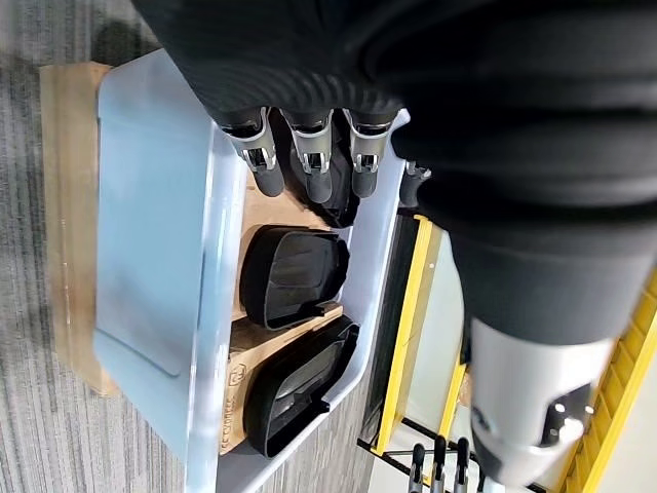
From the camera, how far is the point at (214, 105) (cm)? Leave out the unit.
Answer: 10.3
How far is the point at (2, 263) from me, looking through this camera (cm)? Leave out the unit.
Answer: 42.4
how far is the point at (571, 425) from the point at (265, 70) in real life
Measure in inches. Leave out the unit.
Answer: 4.1
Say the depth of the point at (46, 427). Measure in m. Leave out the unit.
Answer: 0.525
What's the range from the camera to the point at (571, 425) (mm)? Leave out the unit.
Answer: 65
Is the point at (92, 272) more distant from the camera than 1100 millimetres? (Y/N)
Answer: N
